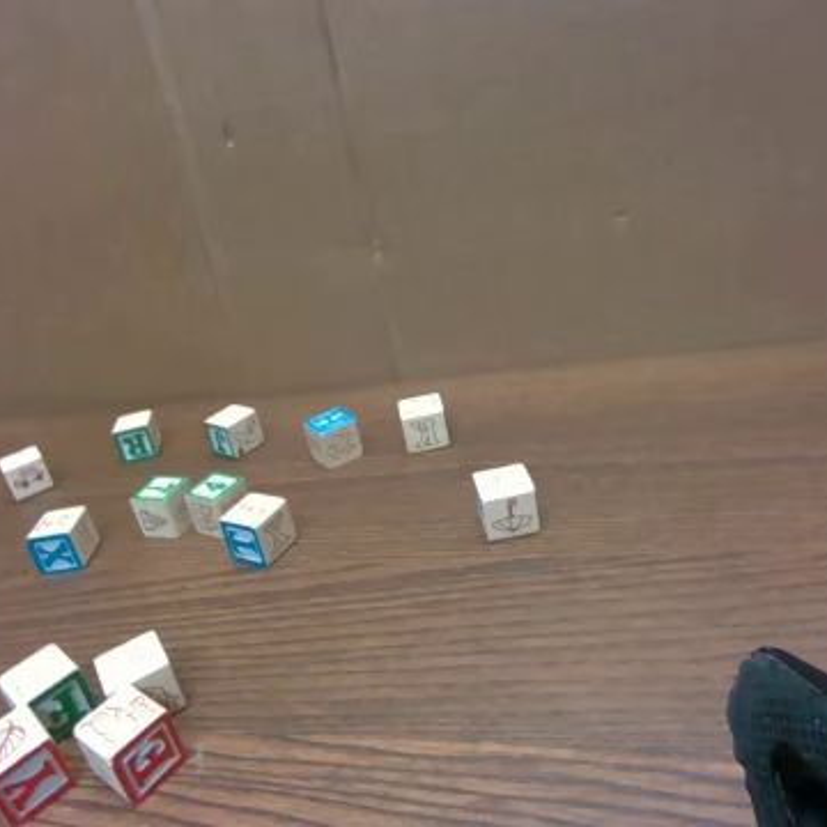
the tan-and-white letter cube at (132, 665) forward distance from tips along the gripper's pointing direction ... 194 millimetres
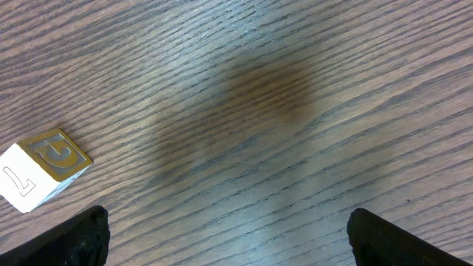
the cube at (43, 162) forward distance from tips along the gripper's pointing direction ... 41 millimetres
